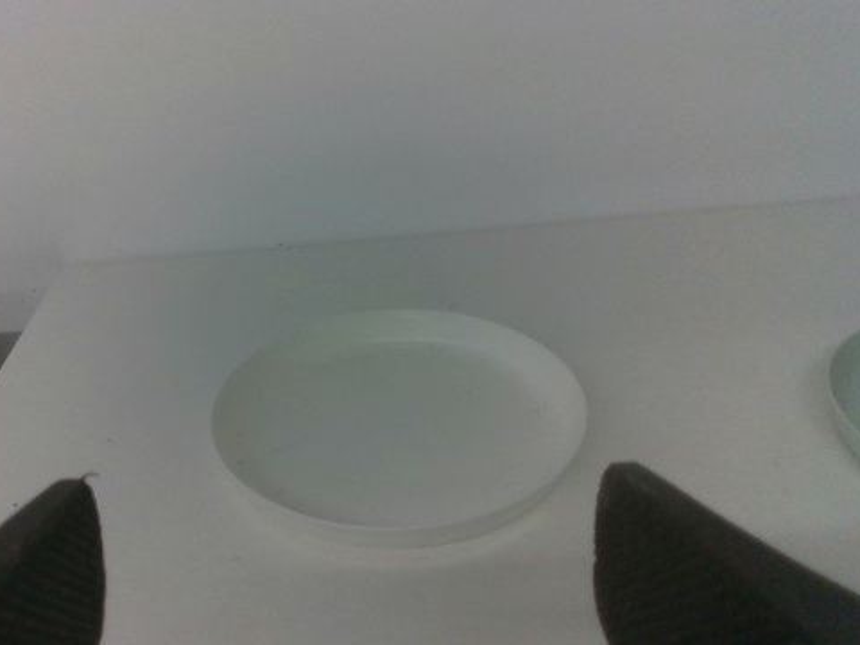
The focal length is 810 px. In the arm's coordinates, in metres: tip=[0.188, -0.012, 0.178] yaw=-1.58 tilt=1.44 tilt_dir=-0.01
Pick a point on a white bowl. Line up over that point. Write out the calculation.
White bowl: pixel (398, 416)
Where the gripper would land: below the image
Error right in the image ≈ 0.027 m
Error up in the image ≈ 0.250 m
Image right, in the arm's axes = (cos(yaw), sin(yaw)) = (cos(-1.58), sin(-1.58)) = (-0.009, -1.000)
Image up, in the arm's axes = (-sin(yaw), cos(yaw)) = (1.000, -0.009)
Move = error right × image right + error up × image up = 0.027 × (-0.009, -1.000) + 0.250 × (1.000, -0.009) = (0.250, -0.029) m
New position = tip + move = (0.188, -0.012) + (0.250, -0.029) = (0.438, -0.041) m
Distance to move = √(0.250² + (-0.029)²) = 0.252 m
Lined up before the move (within 0.02 m)? 0.252 ≥ 0.02, so no
